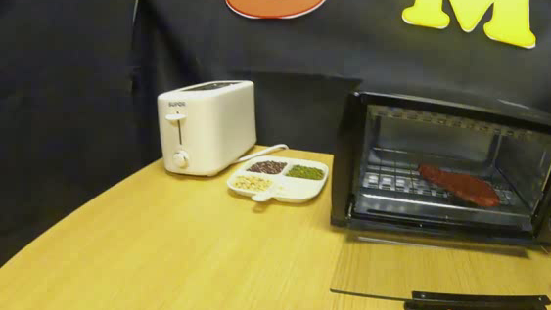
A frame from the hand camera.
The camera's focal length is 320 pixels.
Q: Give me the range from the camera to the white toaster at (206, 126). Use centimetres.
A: 49.6 centimetres
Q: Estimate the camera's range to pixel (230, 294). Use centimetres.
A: 27.3 centimetres
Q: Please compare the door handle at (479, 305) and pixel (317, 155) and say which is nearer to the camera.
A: The door handle at (479, 305)
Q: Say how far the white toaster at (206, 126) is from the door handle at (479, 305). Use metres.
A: 0.453 metres
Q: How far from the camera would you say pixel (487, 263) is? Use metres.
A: 0.279 metres
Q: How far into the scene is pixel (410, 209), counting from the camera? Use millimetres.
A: 350 millimetres
